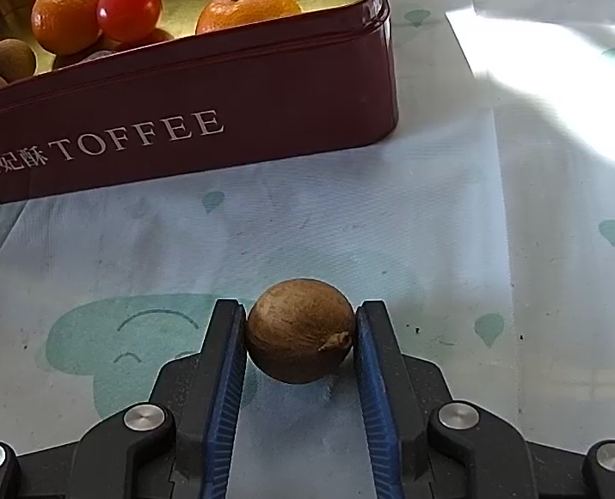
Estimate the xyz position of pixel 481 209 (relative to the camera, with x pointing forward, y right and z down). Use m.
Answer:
(0.146, 0.050, -0.011)

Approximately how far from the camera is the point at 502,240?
0.458 feet

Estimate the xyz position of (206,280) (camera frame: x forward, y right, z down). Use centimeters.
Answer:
(15.0, -2.9, 0.9)

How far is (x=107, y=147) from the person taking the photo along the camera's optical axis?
163 millimetres

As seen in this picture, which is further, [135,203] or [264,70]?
[135,203]

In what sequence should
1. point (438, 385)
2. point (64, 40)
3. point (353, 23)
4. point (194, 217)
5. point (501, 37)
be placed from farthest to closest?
point (64, 40) → point (501, 37) → point (194, 217) → point (353, 23) → point (438, 385)

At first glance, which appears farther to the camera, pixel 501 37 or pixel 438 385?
pixel 501 37

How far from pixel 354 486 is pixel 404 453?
4.6cm

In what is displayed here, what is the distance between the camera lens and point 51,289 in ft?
0.516

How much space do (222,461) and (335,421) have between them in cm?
4.6

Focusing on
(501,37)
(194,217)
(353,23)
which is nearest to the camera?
(353,23)

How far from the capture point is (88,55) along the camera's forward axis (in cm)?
23.3

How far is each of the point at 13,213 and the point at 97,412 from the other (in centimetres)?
9.4

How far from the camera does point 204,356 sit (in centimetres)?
9.7

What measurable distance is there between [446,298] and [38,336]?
120 millimetres

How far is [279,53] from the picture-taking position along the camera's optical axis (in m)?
0.137

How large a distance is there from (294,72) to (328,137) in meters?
0.028

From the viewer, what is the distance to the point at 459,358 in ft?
0.408

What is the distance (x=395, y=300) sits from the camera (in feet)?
0.448

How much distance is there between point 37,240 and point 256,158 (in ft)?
0.274

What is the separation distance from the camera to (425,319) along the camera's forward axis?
13.2 cm

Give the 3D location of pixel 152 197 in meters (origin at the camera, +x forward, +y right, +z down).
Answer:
(0.172, -0.052, -0.017)
